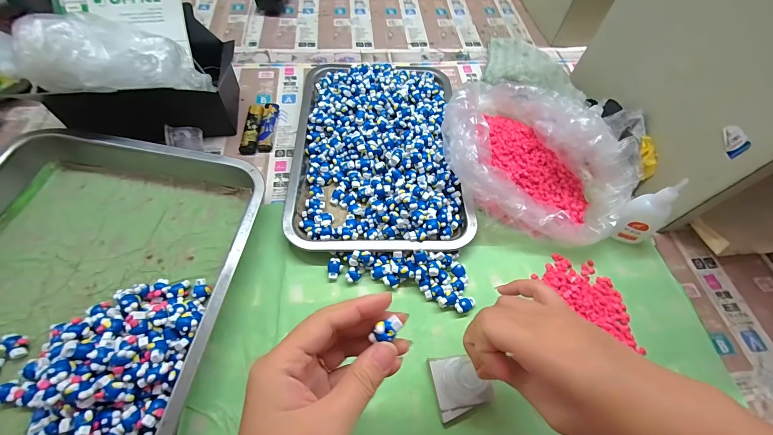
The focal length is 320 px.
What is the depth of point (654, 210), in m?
0.328
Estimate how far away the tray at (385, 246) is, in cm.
41.3
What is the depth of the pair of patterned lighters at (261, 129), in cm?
43.7
